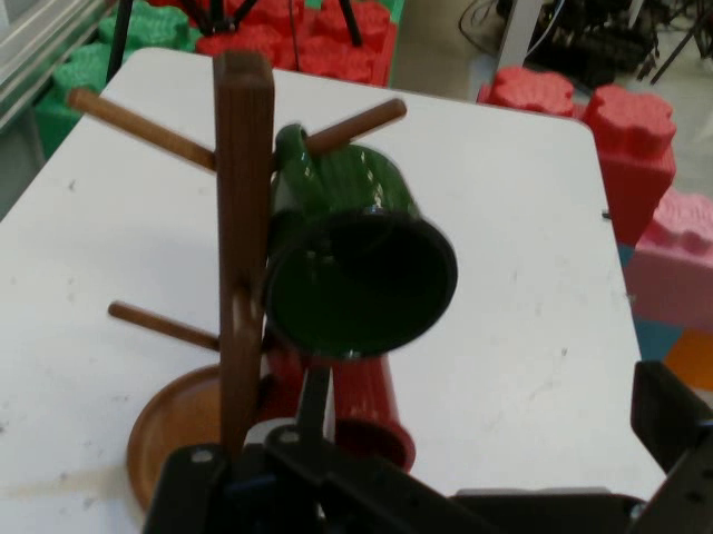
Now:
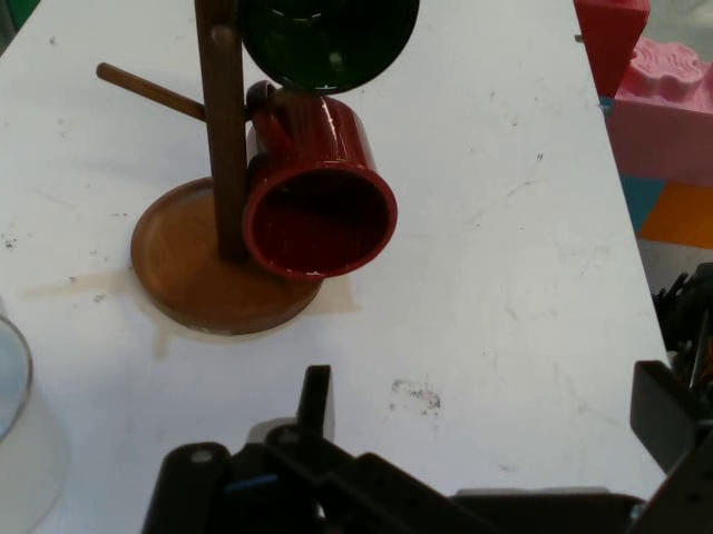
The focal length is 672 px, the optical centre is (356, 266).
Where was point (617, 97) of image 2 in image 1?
[638, 246]
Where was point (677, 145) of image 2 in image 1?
[698, 296]
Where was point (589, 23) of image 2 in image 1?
[614, 181]
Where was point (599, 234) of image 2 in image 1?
[625, 453]
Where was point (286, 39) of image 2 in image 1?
[312, 287]
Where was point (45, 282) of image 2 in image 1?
[33, 478]
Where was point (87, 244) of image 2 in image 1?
[83, 433]
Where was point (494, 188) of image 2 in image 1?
[514, 387]
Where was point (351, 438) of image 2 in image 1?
out of view
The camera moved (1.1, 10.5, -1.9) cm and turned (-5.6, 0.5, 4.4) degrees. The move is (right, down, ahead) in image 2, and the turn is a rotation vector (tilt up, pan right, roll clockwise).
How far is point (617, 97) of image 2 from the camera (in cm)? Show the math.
In image 1: (638, 246)
Lens distortion: small
Without the rotation = (638, 246) rotated by (5.6, -0.5, -4.4) degrees = (629, 159)
Parallax in y = 159 - 97 = 62 px
Pixels from centre = 159 - 266 = -107 px
Depth = (focal length * move down - pixels from centre * move ahead) / parallax = (672 * 10.5 - (-107) * (-1.9)) / 62 = (7056 - 203.3) / 62 = 6852.7 / 62 = 110.5 cm
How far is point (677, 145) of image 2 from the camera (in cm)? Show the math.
In image 1: (698, 296)
Lens distortion: small
Without the rotation = (698, 296) rotated by (5.6, -0.5, -4.4) degrees = (690, 204)
Parallax in y = 204 - 145 = 59 px
Pixels from centre = 204 - 266 = -62 px
Depth = (focal length * move down - pixels from centre * move ahead) / parallax = (672 * 10.5 - (-62) * (-1.9)) / 59 = (7056 - 117.8) / 59 = 6938.2 / 59 = 117.6 cm
